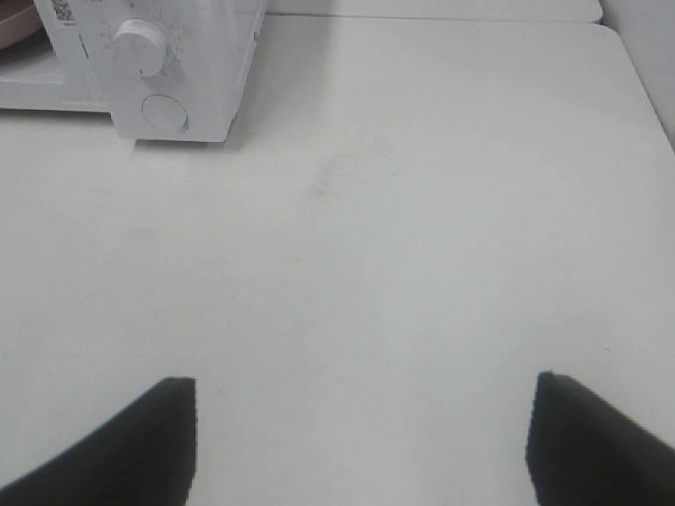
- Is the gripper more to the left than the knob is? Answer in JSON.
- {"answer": false}
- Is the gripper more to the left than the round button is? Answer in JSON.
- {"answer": false}
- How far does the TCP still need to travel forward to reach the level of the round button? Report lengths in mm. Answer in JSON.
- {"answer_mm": 396}
